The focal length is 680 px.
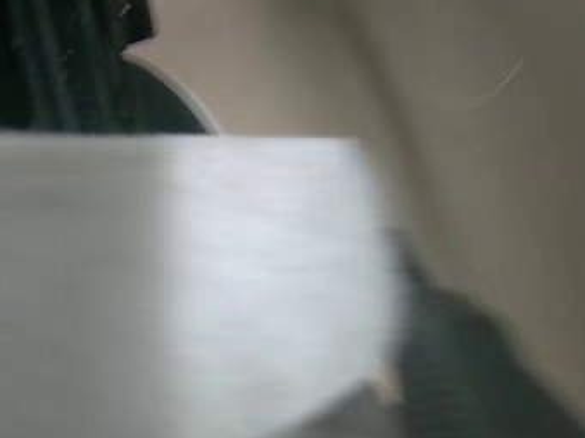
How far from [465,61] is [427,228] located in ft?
0.148

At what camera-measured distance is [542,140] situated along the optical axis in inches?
6.62

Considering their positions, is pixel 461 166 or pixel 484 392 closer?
pixel 484 392

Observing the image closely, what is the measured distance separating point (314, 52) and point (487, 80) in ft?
0.140

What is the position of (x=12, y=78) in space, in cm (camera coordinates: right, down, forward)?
(-4.1, -2.1, 10.0)

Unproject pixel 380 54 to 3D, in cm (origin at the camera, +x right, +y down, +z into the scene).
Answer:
(2.1, -4.0, 17.4)

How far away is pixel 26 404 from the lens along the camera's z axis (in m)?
0.066

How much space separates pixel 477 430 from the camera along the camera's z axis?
0.065m

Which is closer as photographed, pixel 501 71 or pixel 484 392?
pixel 484 392

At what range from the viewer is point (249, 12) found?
0.177m

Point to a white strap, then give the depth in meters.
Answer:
(23, 364), 0.067 meters

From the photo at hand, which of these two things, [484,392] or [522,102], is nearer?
[484,392]

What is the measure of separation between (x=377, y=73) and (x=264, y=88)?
2.8cm

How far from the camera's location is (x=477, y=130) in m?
0.168

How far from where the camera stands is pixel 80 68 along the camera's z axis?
0.097 meters

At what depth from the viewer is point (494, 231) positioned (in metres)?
0.160

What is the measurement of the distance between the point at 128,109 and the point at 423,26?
0.102 metres

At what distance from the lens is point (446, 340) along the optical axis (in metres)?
0.070
